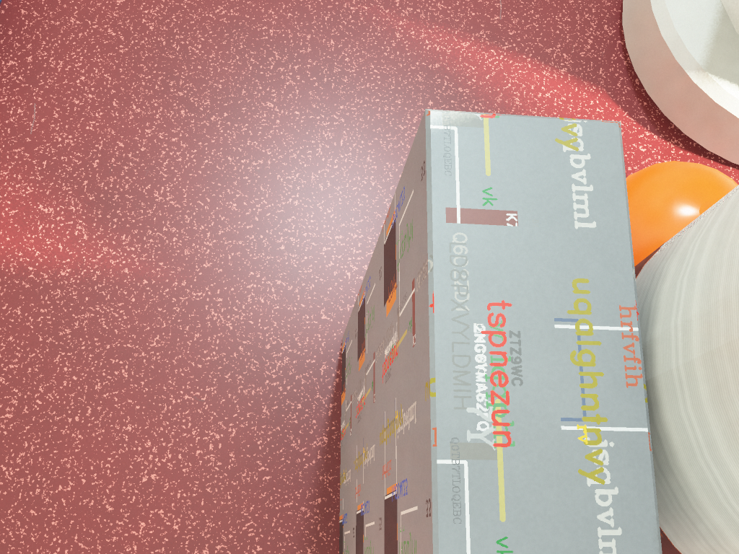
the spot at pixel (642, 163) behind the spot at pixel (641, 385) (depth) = 21.9 cm
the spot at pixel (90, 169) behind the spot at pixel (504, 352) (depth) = 19.0 cm
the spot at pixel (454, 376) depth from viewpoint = 14.7 cm
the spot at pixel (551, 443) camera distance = 14.5 cm
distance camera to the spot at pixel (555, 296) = 15.4 cm
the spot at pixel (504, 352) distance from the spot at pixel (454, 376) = 1.0 cm
